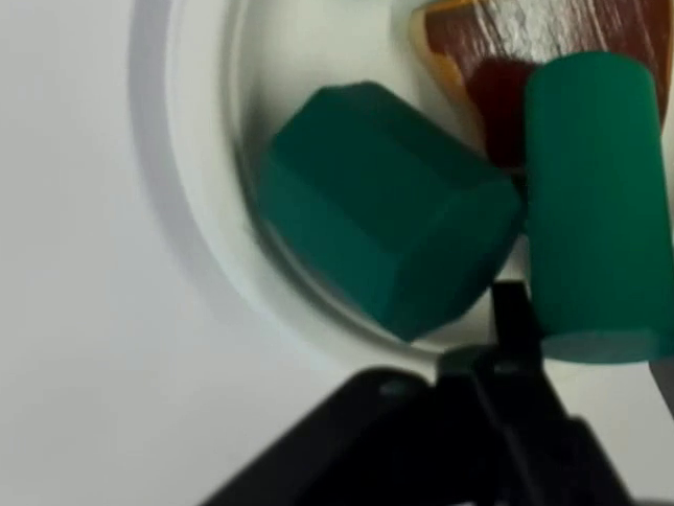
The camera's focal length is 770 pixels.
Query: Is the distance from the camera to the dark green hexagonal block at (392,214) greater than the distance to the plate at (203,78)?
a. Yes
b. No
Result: b. No
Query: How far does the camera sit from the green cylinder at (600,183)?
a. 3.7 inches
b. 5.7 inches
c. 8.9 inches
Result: b. 5.7 inches
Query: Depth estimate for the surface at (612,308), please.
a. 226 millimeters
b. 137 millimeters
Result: b. 137 millimeters
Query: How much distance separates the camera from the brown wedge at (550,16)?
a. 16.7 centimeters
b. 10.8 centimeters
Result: a. 16.7 centimeters
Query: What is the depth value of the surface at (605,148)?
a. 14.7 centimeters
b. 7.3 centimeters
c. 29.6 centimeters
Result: a. 14.7 centimeters
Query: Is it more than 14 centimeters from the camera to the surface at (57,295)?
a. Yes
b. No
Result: a. Yes
